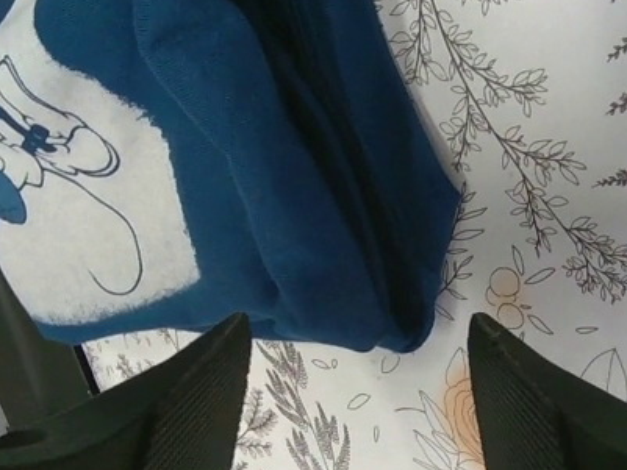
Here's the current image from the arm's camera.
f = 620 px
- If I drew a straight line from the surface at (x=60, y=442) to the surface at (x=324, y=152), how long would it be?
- ~11.4 centimeters
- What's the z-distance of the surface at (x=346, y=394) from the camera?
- ~22.5 centimeters
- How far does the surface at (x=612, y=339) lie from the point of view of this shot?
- ~15.7 centimeters
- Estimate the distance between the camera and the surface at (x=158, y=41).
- ~13.5 centimeters
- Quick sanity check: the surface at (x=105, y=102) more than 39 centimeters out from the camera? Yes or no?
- no
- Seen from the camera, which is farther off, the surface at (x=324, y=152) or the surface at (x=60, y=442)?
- the surface at (x=324, y=152)
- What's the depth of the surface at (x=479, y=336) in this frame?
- ~13.1 centimeters
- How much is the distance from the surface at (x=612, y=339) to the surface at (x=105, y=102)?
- ~16.0 centimeters
